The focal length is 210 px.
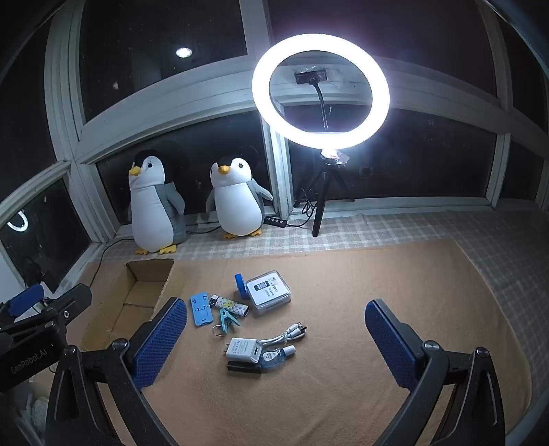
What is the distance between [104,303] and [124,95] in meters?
0.596

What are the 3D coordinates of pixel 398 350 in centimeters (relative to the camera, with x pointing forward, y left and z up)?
(6.7, -5.0, -4.6)

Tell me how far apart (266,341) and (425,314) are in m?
0.292

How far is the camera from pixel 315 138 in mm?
405

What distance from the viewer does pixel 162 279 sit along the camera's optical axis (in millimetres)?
454

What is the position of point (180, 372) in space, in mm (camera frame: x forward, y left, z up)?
(281, 159, -225)

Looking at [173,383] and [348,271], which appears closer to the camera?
[173,383]

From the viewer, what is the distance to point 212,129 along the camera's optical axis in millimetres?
508

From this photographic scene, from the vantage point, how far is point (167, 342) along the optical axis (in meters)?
0.082

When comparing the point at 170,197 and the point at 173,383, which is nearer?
the point at 173,383

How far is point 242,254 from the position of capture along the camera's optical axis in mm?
515

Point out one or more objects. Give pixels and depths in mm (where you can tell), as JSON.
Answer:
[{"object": "black bar", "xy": [244, 369], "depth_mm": 272}, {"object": "blue phone stand", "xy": [200, 309], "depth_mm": 382}, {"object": "tripod", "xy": [323, 194], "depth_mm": 495}, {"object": "checked cloth", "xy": [480, 233]}, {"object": "cable", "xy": [285, 335]}, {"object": "patterned lighter", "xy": [231, 305], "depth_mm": 377}]

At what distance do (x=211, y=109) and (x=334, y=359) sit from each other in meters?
0.573

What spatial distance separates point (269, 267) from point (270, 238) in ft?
0.359

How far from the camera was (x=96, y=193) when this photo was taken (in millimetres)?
576

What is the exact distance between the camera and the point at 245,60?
34.8cm

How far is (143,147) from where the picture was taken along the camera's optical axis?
52.8cm

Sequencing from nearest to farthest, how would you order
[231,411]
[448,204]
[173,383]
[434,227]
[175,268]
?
[231,411]
[173,383]
[175,268]
[434,227]
[448,204]
